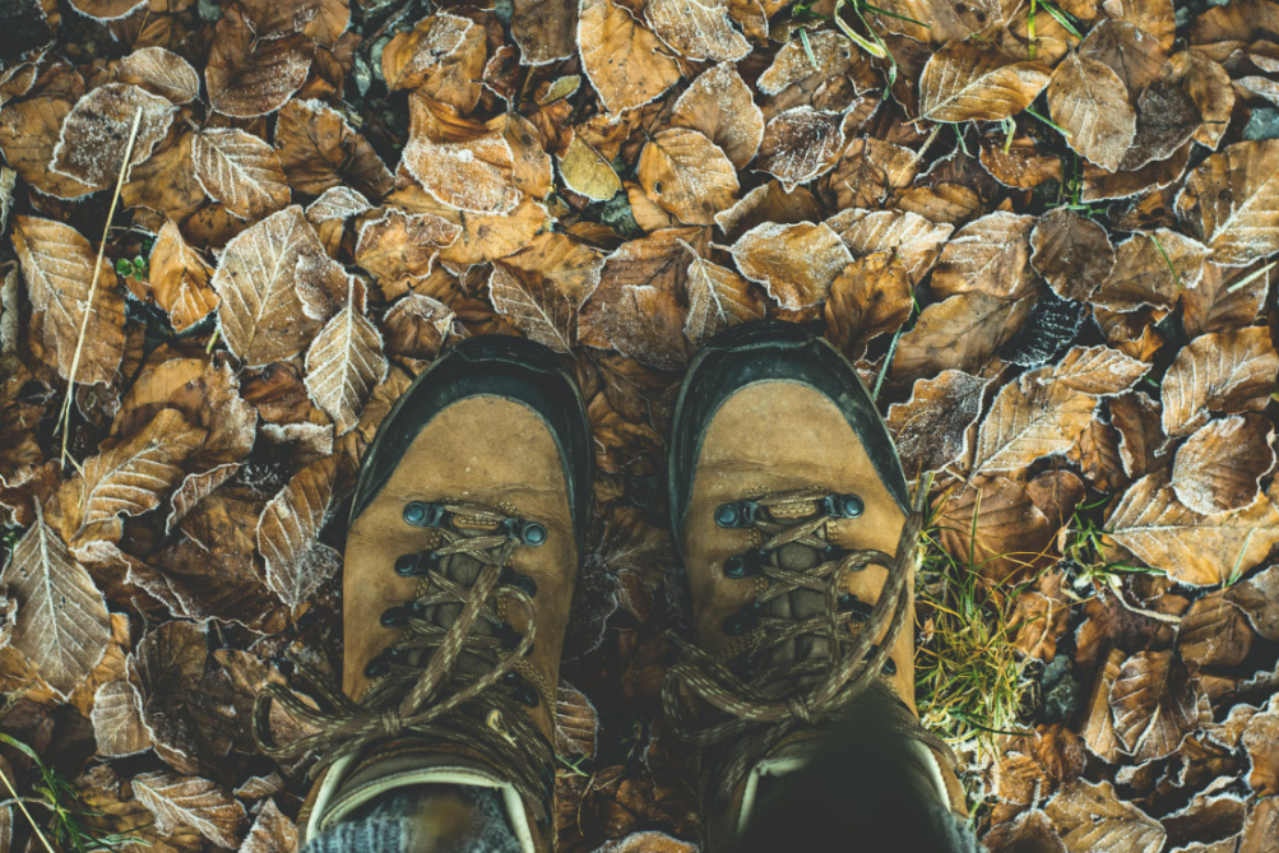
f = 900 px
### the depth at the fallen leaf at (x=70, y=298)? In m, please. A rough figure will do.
0.42 m

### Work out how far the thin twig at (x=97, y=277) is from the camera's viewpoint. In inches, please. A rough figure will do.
17 in

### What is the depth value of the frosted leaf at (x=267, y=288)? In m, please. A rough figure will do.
0.42 m

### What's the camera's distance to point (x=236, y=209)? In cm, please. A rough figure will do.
42 cm

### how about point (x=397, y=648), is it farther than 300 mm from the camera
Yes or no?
yes

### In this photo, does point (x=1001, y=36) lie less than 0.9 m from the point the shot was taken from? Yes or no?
yes

